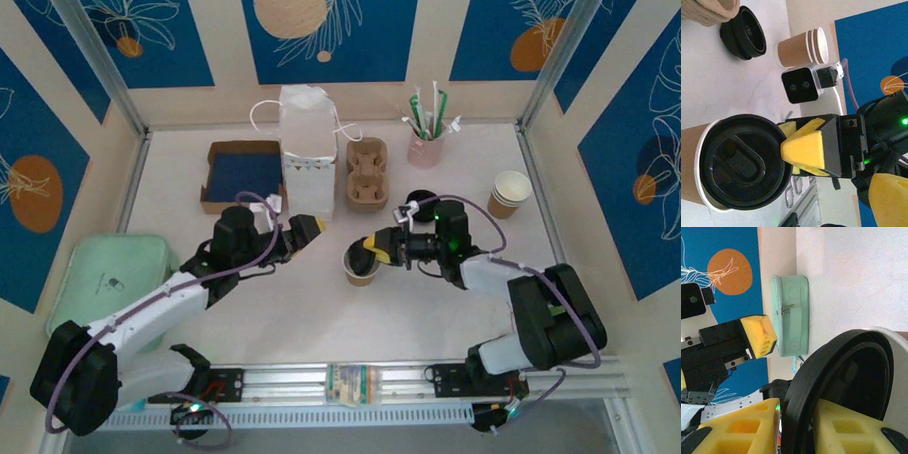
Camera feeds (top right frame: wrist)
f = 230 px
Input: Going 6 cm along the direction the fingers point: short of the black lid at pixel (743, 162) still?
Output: Yep.
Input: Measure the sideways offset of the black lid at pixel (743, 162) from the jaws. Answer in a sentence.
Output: The horizontal offset in the image from the tool tip to the black lid at pixel (743, 162) is 2.2 cm to the left.
